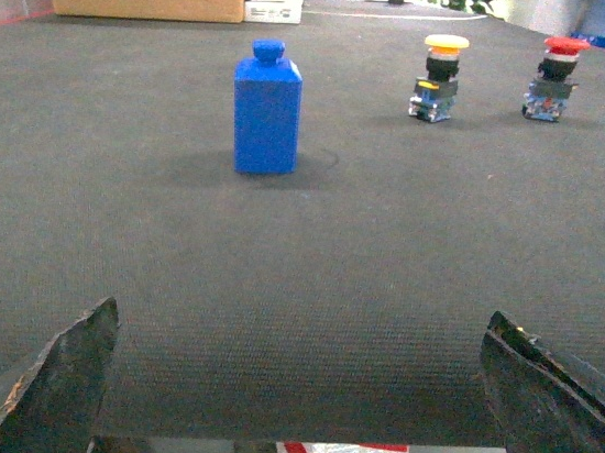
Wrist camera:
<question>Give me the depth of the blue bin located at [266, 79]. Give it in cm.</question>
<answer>The blue bin located at [266, 79] lies at roughly 30.0 cm from the camera.</answer>
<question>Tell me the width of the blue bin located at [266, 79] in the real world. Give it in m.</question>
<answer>Side to side, the width of the blue bin located at [266, 79] is about 0.046 m.</answer>
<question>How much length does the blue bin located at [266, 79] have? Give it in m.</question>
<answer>Based on the photo, the length of the blue bin located at [266, 79] is estimated at 0.094 m.</answer>
